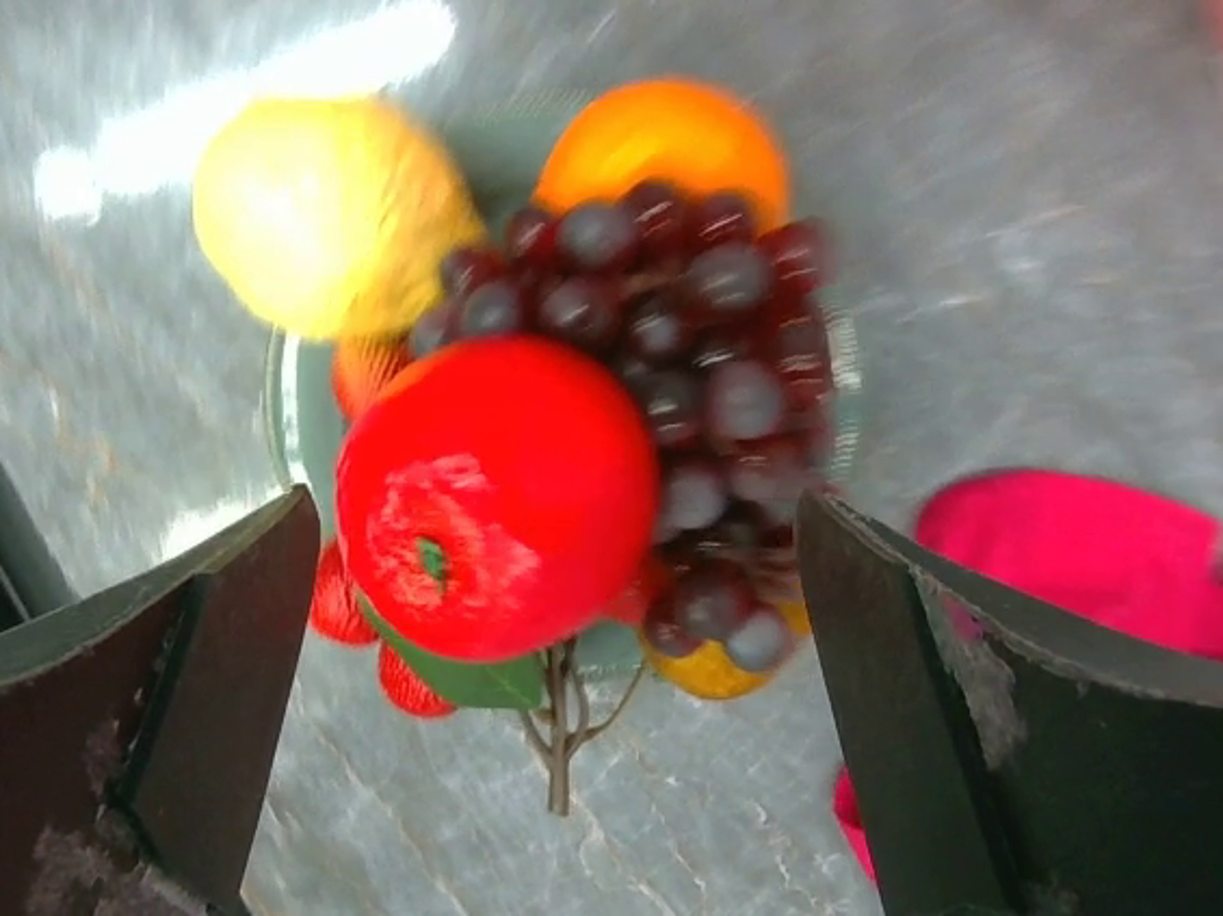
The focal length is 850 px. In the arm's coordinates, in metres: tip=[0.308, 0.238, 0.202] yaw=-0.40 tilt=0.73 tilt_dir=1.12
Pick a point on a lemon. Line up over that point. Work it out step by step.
Lemon: at (327, 202)
Where the gripper would land: (550, 475)
Gap right in the picture ~ -0.058 m
Gap up in the picture ~ 0.062 m
Picture right, in the arm's axes = (cos(yaw), sin(yaw)) = (cos(-0.40), sin(-0.40)) = (0.921, -0.389)
Picture up, in the arm's axes = (-sin(yaw), cos(yaw)) = (0.389, 0.921)
Move = gap right * picture right + gap up * picture up = -0.058 * (0.921, -0.389) + 0.062 * (0.389, 0.921) = (-0.029, 0.080) m
Goal = tip + move = (0.308, 0.238) + (-0.029, 0.080) = (0.279, 0.318) m
Length of the move = sqrt((-0.029)**2 + 0.080**2) = 0.085 m
Already lined up (within 0.02 m)? 0.085 >= 0.02, so no
